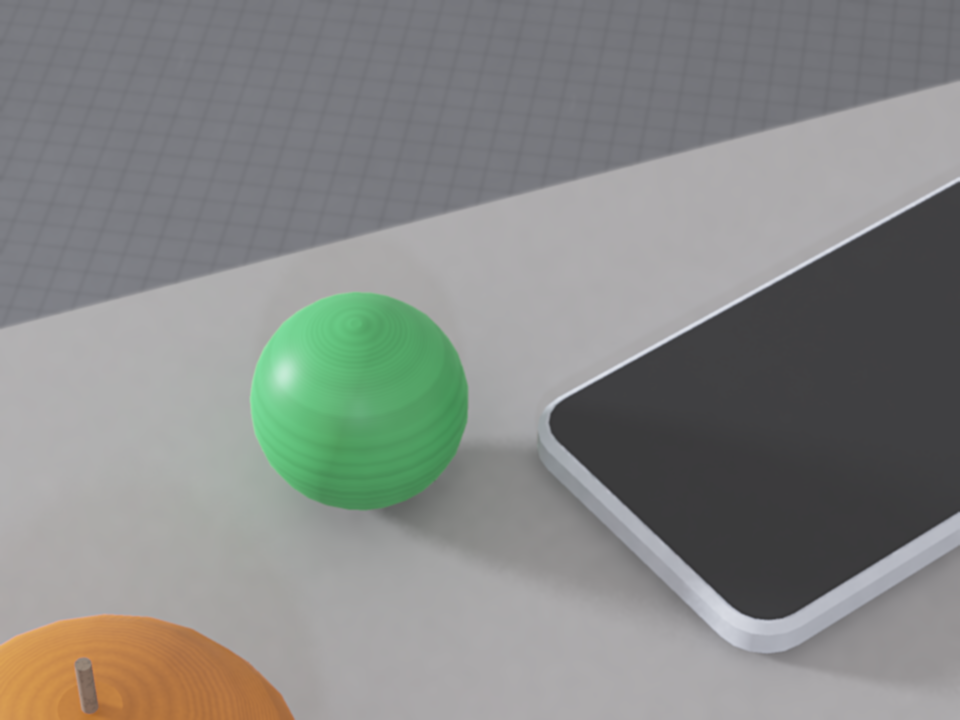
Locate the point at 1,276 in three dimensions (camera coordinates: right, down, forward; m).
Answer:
(-0.345, -0.060, 2.102)

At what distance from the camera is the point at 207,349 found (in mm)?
570

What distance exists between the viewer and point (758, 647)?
51.3 cm

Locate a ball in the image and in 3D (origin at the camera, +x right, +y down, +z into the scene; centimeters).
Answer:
(359, 401), at (-2.1, 0.7, 51.2)

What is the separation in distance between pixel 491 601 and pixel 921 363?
0.319ft

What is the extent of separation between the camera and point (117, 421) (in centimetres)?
55.7

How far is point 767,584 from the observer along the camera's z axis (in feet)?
1.695

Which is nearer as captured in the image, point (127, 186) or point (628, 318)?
point (628, 318)

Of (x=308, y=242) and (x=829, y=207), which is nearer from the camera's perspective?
(x=829, y=207)

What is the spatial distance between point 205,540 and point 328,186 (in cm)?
164.1

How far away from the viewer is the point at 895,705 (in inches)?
19.99

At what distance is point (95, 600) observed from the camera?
20.69 inches

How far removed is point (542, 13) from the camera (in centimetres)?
231.0

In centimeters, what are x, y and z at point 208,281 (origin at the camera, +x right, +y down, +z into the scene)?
(-5.4, -1.6, 58.4)

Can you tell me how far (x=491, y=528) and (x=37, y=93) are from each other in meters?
1.758

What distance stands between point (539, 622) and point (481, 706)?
2.2 cm

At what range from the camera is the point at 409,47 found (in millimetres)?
2281

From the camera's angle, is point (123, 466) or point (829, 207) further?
point (829, 207)
